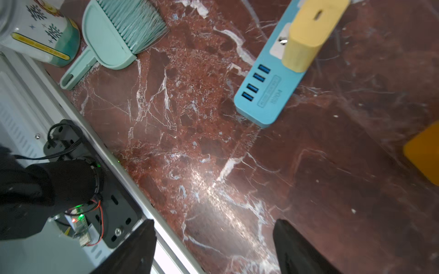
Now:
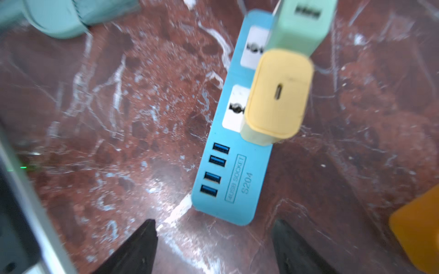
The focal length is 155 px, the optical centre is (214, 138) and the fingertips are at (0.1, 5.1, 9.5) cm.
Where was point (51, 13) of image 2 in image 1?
[112, 53]
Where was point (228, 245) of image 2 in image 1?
[265, 189]
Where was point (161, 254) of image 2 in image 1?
[218, 202]
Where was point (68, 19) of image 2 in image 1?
[123, 53]
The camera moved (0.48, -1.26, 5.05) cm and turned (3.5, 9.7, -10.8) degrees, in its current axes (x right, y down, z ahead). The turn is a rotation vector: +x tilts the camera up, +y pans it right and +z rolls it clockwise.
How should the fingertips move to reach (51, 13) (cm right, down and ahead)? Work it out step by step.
Same point in image 1: (112, 53)
Lens distortion: small
Corrected for the turn = (112, 53) rotated by (-3.5, -9.7, 10.8) degrees = (94, 34)
Disparity in x = 94 - 51 = 43 px
Pixels from centre = 94 - 214 = -120 px
Depth = (focal length * move right - pixels from centre * move ahead) / disparity = (155 * 0.48 - (-120) * 5.05) / 43 = (74.4 - (-606)) / 43 = 680.4 / 43 = 15.8 cm
Right of the camera ≈ -16.8 cm
Down from the camera ≈ -11.9 cm
Offset = (right, down, depth) - fingertips = (-16.8, -11.9, 15.8) - (0.1, 5.1, 9.5) = (-16.9, -17.0, 6.3) cm
Would the fingertips close on that exact spot? no
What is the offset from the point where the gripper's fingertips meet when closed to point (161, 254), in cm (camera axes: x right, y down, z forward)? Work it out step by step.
Same point in image 1: (218, 202)
Lens distortion: small
Corrected for the turn = (218, 202) rotated by (-3.5, -9.7, 10.8) degrees = (178, 212)
Disparity in y = 212 - 254 = -42 px
Pixels from centre = 212 - 138 = 74 px
Depth = (focal length * move down - pixels from centre * move ahead) / disparity = (155 * (-1.26) - 74 * 5.05) / (-42) = (-195.3 - 373.7) / (-42) = -569 / (-42) = 13.5 cm
Right of the camera ≈ -4.6 cm
Down from the camera ≈ 9.5 cm
Offset = (right, down, depth) - fingertips = (-4.6, 9.5, 13.5) - (0.1, 5.1, 9.5) = (-4.7, 4.4, 4.0) cm
Would the fingertips close on that exact spot? no
